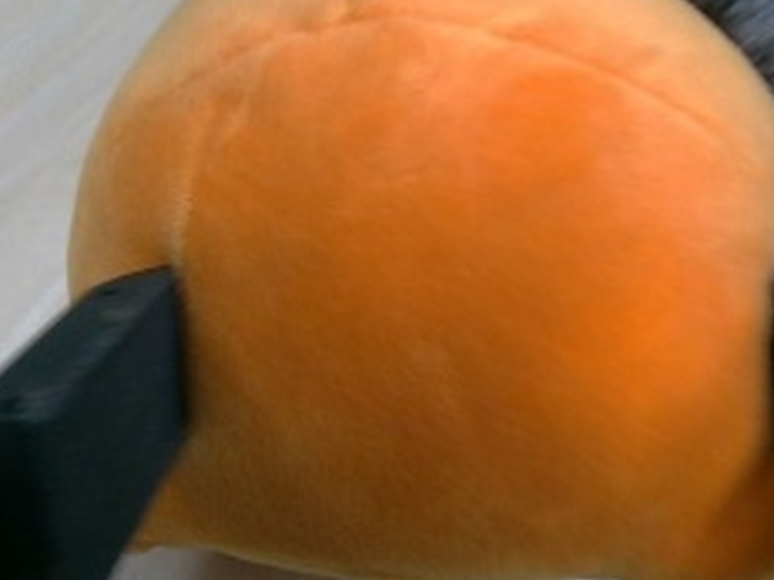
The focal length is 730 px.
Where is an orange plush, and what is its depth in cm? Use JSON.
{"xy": [443, 155], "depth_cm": 7.9}
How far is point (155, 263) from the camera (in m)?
0.091
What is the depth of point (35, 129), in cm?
21.6
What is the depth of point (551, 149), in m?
0.079
